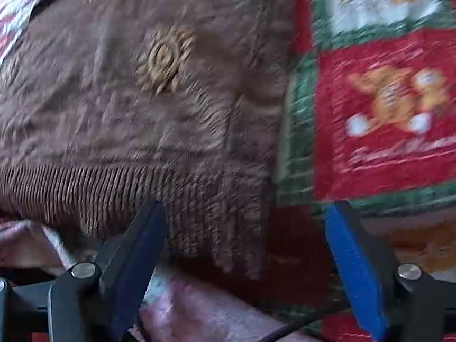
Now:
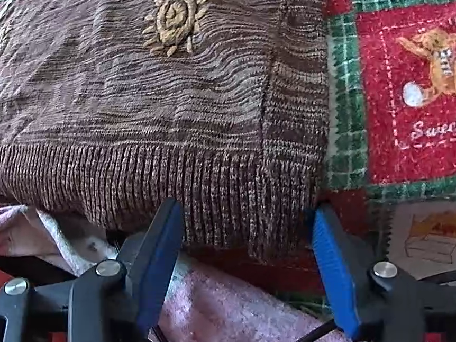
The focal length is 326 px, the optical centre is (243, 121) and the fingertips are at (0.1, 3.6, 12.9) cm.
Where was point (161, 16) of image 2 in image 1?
[152, 57]
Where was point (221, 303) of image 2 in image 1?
[198, 306]
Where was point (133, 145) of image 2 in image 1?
[123, 167]
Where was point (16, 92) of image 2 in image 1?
[25, 120]
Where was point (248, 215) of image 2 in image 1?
[212, 226]
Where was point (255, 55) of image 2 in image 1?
[224, 91]
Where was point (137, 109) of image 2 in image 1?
[129, 138]
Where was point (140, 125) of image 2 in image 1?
[131, 150]
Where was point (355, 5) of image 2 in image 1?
[316, 45]
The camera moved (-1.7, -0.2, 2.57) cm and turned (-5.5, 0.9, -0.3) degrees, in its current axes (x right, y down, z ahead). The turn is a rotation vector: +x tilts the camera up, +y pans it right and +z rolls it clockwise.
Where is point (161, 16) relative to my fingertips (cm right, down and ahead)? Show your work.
In image 1: (152, 57)
Lens distortion: small
Corrected for the turn = (152, 57) rotated by (5.5, -0.9, 0.3) degrees = (145, 23)
Parallax in x = 145 - 161 = -16 px
Pixels from centre = 145 - 243 = -98 px
Depth = (focal length * move right - pixels from centre * move ahead) / parallax = (326 * (-1.7) - (-98) * 2.57) / (-16) = (-554.2 - (-251.86)) / (-16) = -302.34 / (-16) = 18.9 cm
Right of the camera ≈ -5.1 cm
Down from the camera ≈ -6.5 cm
From the fingertips = (right, down, depth) - fingertips = (-5.1, -6.5, 18.9) - (0.1, 3.6, 12.9) = (-5.2, -10.1, 6.0) cm
Between the fingers? no
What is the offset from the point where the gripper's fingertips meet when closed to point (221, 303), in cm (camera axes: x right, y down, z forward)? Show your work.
In image 1: (198, 306)
Lens distortion: too large to triangulate
Depth ≈ 14.1 cm
Right of the camera ≈ -1.1 cm
Down from the camera ≈ 8.8 cm
From the fingertips = (right, down, depth) - fingertips = (-1.1, 8.8, 14.1) - (0.1, 3.6, 12.9) = (-1.2, 5.2, 1.2) cm
Between the fingers? no
